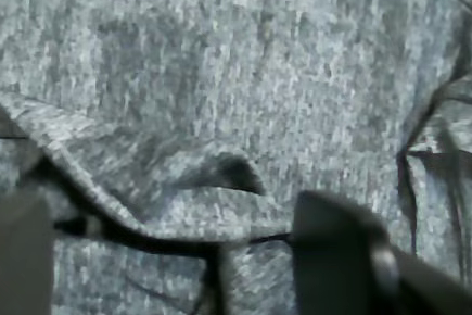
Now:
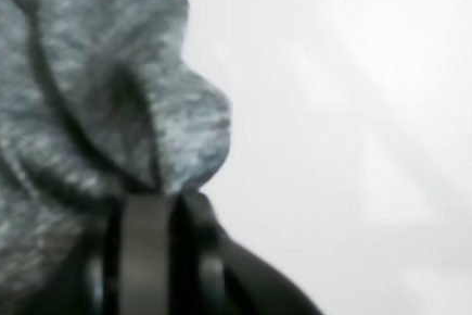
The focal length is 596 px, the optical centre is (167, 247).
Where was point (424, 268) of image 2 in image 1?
out of view
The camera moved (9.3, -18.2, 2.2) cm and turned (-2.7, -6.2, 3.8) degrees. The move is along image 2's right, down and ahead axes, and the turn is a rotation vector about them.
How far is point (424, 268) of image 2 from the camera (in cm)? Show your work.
In image 1: out of view, so can't triangulate
Depth ~ 17.3 cm
